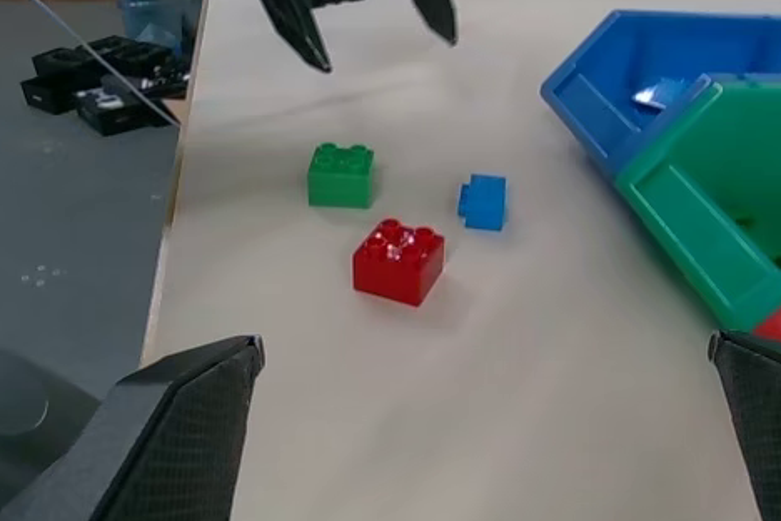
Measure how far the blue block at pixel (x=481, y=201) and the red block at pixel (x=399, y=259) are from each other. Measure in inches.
approx. 2.9 inches

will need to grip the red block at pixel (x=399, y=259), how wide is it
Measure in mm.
approx. 36 millimetres

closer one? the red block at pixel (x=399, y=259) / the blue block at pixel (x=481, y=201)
the red block

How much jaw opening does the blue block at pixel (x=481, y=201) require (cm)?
approx. 2.3 centimetres

